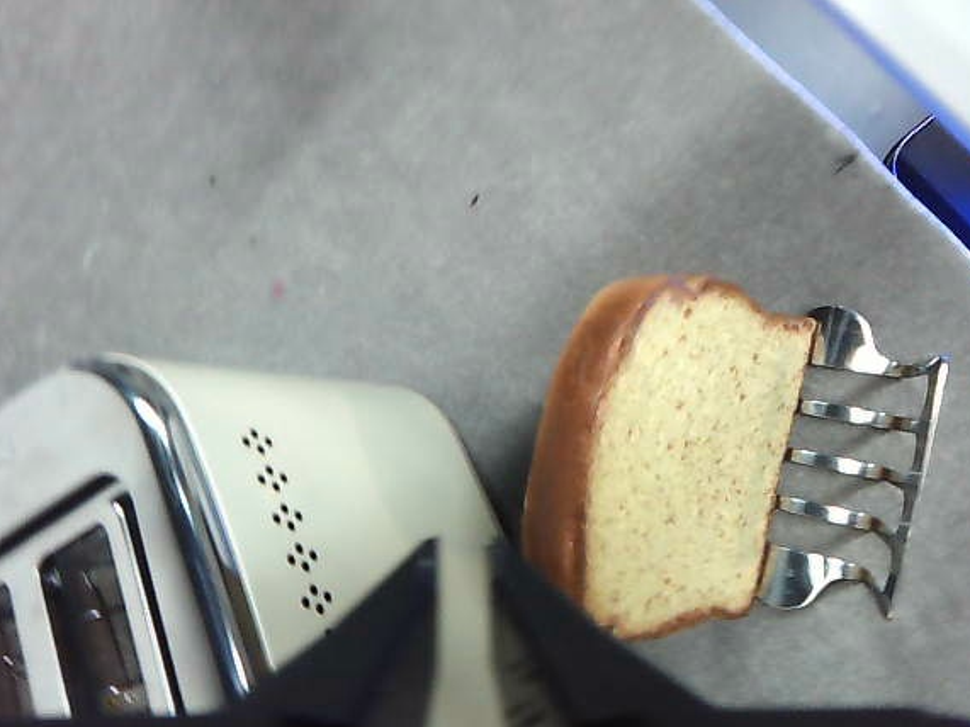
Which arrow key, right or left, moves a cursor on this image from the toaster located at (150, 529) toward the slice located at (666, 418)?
Right
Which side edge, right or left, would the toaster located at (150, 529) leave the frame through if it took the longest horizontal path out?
Right
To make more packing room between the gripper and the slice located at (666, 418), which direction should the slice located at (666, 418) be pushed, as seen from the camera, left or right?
Right
